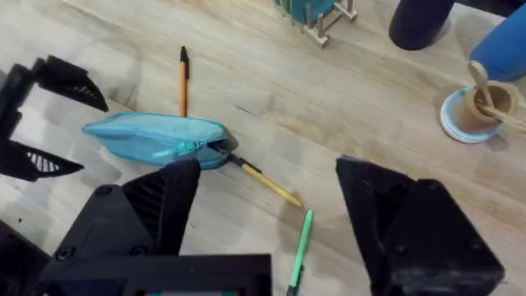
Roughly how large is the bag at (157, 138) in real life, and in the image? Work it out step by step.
Actual span ≈ 22.3 cm
Edge pixels: (85, 132), (231, 146)
Span in pixels = √((231 - 85)² + (146 - 132)²) = 147 px
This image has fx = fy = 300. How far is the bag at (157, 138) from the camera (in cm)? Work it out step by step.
Distance = focal length × actual span / span in pixels = 300 × 22.3 / 147 = 45.5 cm
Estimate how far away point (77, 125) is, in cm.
56.8
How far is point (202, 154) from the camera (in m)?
0.436
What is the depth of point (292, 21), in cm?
53.8
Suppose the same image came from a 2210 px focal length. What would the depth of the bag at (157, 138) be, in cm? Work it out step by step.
Distance = focal length × actual span / span in pixels = 2210 × 22.3 / 147 = 335.3 cm
